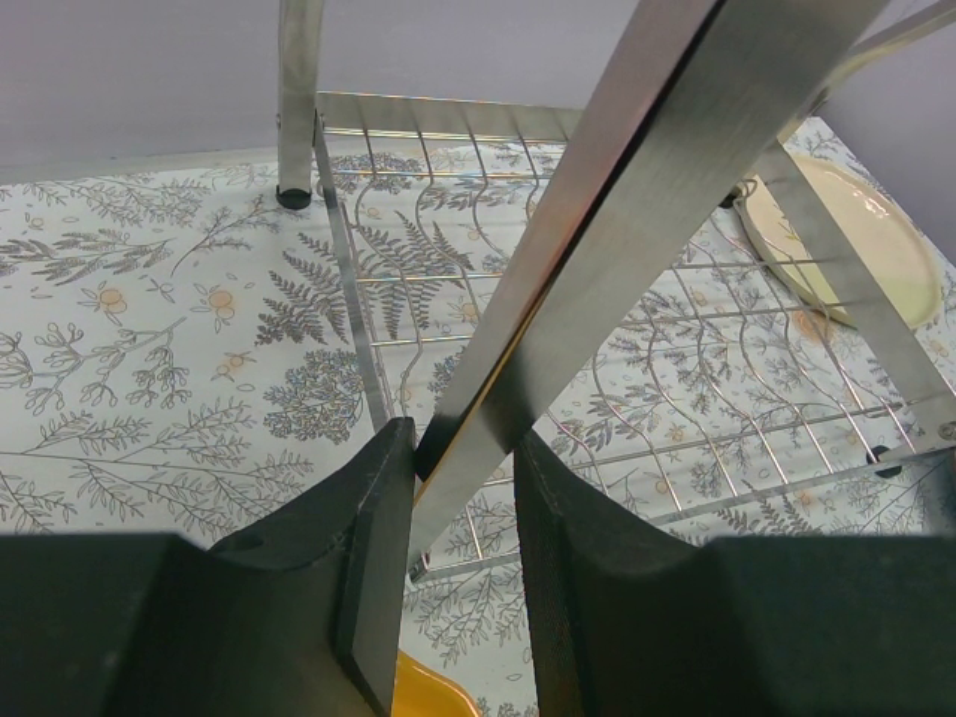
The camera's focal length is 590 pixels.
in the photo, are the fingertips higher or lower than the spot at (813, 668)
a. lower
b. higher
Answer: b
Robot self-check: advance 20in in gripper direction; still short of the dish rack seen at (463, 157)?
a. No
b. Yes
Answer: a
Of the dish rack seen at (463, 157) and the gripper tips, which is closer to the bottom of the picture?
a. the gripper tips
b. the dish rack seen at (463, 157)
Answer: a
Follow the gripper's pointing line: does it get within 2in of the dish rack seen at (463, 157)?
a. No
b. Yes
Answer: a
